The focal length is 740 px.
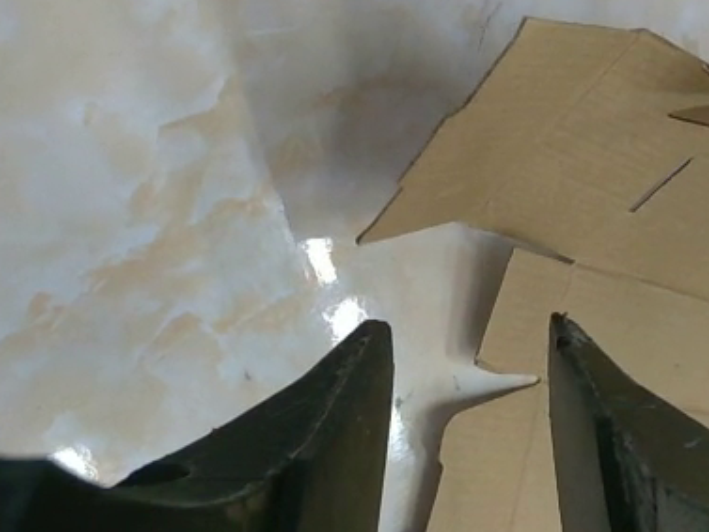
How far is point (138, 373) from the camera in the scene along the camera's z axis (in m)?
0.217

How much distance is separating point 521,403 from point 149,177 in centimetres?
15.4

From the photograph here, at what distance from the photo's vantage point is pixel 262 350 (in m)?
0.232

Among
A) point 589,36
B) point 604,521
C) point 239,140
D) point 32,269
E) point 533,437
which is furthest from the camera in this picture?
point 533,437

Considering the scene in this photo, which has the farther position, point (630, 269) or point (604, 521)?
point (630, 269)

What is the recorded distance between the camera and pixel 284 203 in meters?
0.233

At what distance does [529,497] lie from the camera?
278 mm

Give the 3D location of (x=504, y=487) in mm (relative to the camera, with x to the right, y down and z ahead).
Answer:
(57, 83, 273)

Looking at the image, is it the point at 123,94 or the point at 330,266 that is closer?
the point at 123,94

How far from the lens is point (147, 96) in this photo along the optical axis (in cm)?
21.4

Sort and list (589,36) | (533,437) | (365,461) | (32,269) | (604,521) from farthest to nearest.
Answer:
(533,437)
(32,269)
(589,36)
(365,461)
(604,521)

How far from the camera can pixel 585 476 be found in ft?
0.314

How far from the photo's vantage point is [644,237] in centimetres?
27.6

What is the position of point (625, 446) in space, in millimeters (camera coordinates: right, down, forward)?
(31, 21, 81)

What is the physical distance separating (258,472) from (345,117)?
0.579ft

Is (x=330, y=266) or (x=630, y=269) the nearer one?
(x=330, y=266)

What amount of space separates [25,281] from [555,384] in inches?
5.64

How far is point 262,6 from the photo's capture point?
0.226 meters

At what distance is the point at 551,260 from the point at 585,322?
3.2cm

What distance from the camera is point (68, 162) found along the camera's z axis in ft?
0.678

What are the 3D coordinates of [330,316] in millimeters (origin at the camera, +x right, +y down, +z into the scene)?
(-7, 16, 241)

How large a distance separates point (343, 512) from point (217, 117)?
152 millimetres

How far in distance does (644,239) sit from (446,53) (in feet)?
0.348
